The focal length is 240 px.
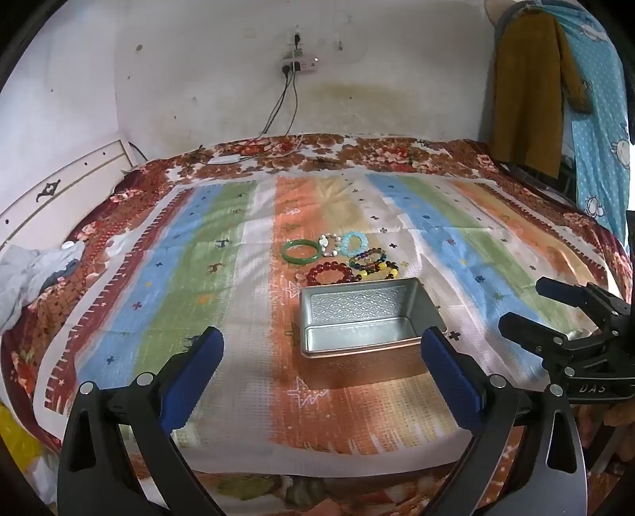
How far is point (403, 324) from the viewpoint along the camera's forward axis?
302mm

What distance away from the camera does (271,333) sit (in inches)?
11.56

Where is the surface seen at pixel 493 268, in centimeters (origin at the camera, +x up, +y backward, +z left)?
(-1.3, -40.4, -34.5)

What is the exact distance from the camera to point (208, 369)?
8.9 centimetres

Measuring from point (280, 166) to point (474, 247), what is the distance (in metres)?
0.741

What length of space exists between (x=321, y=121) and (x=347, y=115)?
0.134 meters

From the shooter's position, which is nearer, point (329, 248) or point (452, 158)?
point (329, 248)

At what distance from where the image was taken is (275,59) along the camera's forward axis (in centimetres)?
81.5

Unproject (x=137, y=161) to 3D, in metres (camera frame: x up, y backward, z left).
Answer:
(0.539, -0.946, 0.986)

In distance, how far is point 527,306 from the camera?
1.017 ft

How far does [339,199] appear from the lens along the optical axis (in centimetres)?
63.8

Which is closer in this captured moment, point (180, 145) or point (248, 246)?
point (248, 246)

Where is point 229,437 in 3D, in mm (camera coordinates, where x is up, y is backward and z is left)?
(-167, -177, 88)

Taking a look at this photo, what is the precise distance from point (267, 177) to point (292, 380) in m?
0.709

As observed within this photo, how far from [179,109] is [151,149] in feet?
0.858

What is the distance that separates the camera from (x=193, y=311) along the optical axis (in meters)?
0.315

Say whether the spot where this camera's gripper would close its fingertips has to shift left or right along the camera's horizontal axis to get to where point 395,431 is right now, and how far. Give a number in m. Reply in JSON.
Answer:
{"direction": "right", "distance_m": 0.071}

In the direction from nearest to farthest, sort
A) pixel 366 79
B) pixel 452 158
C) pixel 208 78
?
pixel 208 78, pixel 366 79, pixel 452 158

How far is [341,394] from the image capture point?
8.98 inches

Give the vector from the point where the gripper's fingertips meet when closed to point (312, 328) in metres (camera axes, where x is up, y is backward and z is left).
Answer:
(-0.049, -0.172, 0.011)

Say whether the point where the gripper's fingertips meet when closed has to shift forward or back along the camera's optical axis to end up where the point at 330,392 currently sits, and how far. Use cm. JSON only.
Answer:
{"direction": "forward", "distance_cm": 10.0}

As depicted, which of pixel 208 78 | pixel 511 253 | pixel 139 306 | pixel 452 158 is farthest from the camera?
pixel 452 158

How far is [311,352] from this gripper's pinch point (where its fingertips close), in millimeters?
82

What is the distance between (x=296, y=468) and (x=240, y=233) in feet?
1.460

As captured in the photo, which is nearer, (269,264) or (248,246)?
(269,264)

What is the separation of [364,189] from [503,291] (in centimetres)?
48.0

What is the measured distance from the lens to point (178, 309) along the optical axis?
31.7 centimetres
